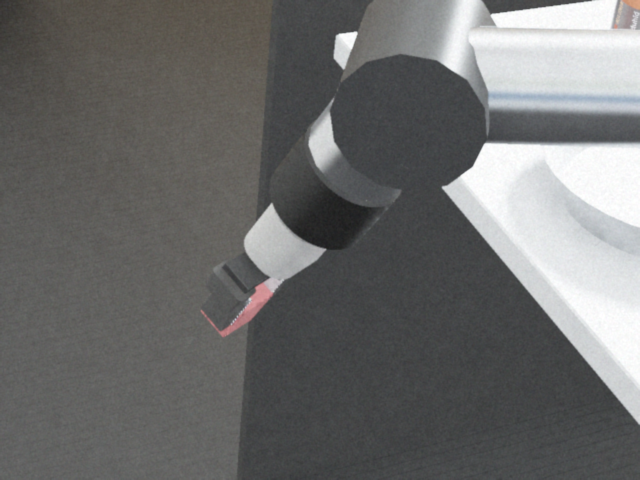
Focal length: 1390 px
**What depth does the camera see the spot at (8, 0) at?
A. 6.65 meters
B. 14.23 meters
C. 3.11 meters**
C

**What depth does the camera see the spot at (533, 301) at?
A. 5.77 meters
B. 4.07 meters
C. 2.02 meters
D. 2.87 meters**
C

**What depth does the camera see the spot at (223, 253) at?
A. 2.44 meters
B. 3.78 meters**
A

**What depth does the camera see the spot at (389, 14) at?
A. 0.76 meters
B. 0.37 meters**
A

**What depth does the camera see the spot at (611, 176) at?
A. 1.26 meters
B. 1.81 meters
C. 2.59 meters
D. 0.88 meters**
A

